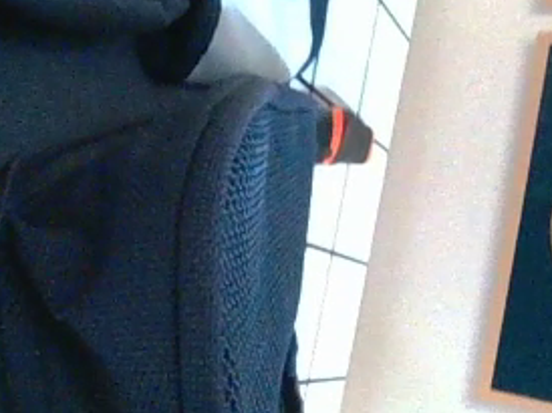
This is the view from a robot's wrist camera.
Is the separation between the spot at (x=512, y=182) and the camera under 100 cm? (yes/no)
yes
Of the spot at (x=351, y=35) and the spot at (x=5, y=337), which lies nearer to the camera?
the spot at (x=5, y=337)
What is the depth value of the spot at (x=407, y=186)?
74.8 cm
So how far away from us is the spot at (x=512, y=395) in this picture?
70.2 cm
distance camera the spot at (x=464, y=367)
71.6 cm
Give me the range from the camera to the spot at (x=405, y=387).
72.7 cm
